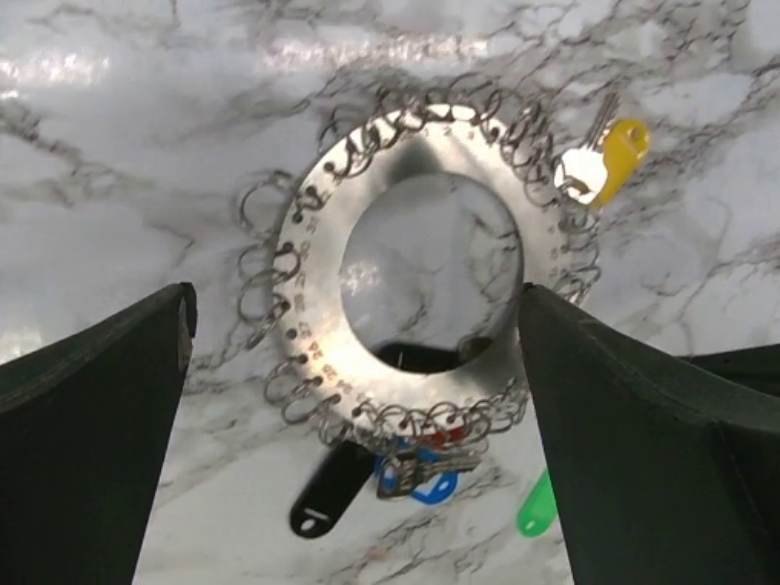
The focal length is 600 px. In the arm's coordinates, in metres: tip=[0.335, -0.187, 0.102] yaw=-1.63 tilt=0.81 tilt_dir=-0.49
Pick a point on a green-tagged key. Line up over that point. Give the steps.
Green-tagged key: at (538, 512)
Spot straight below the gripper: (272, 240)
Gap right in the picture ≈ 0.133 m
Gap up in the picture ≈ -0.153 m
Picture right, in the arm's axes = (cos(yaw), sin(yaw)) = (cos(-1.63), sin(-1.63)) = (-0.059, -0.998)
Picture up, in the arm's axes = (-sin(yaw), cos(yaw)) = (0.998, -0.059)
Move = gap right × picture right + gap up × picture up = 0.133 × (-0.059, -0.998) + (-0.153) × (0.998, -0.059) = (-0.161, -0.124) m
Goal = tip + move = (0.335, -0.187) + (-0.161, -0.124) = (0.174, -0.311) m
Distance to move = √((-0.161)² + (-0.124)²) = 0.203 m
Lined up to begin with (within 0.02 m)? 0.203 ≥ 0.02, so no
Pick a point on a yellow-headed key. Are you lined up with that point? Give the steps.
Yellow-headed key: at (627, 140)
Spot straight below the gripper: (272, 240)
Gap right in the picture ≈ 0.171 m
Gap up in the picture ≈ 0.035 m
Picture right, in the arm's axes = (cos(yaw), sin(yaw)) = (cos(-1.63), sin(-1.63)) = (-0.059, -0.998)
Picture up, in the arm's axes = (-sin(yaw), cos(yaw)) = (0.998, -0.059)
Move = gap right × picture right + gap up × picture up = 0.171 × (-0.059, -0.998) + 0.035 × (0.998, -0.059) = (0.025, -0.173) m
Goal = tip + move = (0.335, -0.187) + (0.025, -0.173) = (0.360, -0.360) m
Distance to move = √(0.025² + (-0.173)²) = 0.175 m
Lined up (within 0.02 m)? 0.175 ≥ 0.02, so no
